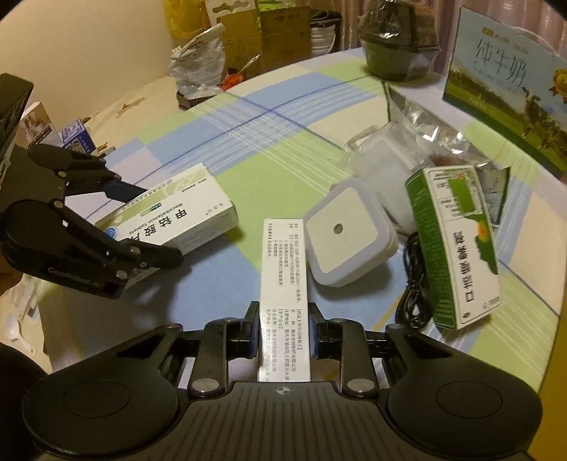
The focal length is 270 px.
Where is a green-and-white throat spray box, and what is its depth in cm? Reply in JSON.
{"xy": [452, 216], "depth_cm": 15.5}
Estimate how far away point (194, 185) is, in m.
0.218
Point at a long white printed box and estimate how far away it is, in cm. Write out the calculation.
Pixel: (284, 319)
Edge pixels: (260, 300), (307, 300)
Size in pixels = 307 - 260 = 47 px
Actual size ≈ 2.3 cm
Distance = focal length × actual size / size in pixels = 270 × 2.3 / 47 = 13.2 cm
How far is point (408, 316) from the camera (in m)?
0.177
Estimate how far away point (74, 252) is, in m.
0.117
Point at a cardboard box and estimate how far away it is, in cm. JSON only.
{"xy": [75, 138], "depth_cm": 62.3}
